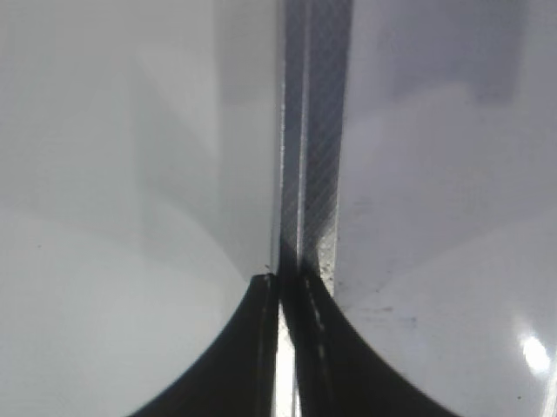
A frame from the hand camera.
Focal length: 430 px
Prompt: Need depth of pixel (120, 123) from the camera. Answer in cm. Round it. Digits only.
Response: 12

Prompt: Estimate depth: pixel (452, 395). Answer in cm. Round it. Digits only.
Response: 15

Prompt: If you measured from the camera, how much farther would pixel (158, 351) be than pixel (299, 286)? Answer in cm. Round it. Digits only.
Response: 3

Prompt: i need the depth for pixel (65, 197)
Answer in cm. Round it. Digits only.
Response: 12

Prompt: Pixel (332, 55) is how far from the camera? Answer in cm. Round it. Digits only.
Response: 11

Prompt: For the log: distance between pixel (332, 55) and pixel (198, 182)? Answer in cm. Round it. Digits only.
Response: 5

